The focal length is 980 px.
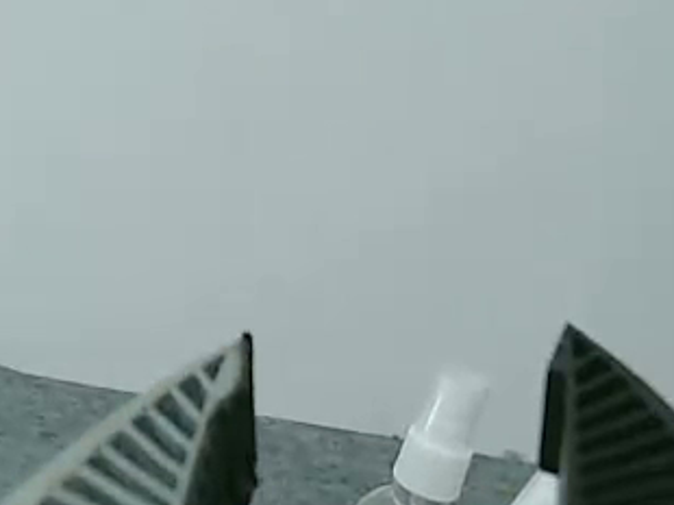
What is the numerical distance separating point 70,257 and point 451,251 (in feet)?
0.715

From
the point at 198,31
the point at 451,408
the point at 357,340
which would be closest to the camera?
the point at 451,408

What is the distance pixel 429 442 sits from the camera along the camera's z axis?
34.7 centimetres

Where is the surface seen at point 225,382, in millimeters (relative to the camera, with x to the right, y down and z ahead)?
(-13, 15, 116)

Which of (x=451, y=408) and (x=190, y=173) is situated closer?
(x=451, y=408)

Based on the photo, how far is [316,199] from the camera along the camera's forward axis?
0.555 meters

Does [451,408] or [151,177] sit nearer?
[451,408]

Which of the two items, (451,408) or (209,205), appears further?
(209,205)

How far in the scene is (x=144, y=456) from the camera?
4.02 inches

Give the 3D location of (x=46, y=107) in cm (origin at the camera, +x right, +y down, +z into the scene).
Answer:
(-15.2, -7.6, 51.4)

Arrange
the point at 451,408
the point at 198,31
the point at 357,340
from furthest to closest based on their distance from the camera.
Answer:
1. the point at 357,340
2. the point at 198,31
3. the point at 451,408

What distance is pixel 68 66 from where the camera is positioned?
507mm

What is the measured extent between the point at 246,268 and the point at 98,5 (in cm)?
16.8

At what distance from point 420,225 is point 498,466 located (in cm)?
17.5

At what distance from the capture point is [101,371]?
1.904ft

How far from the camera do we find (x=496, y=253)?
0.583 meters

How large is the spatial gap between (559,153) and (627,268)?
0.297ft

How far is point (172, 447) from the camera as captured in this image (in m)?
0.104

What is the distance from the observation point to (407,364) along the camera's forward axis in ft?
1.993

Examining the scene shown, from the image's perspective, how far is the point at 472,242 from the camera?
578 millimetres

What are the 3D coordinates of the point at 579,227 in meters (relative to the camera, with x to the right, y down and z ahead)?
(0.145, -0.015, 0.582)

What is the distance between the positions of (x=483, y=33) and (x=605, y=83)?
0.078m

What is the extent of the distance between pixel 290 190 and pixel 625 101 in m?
0.197
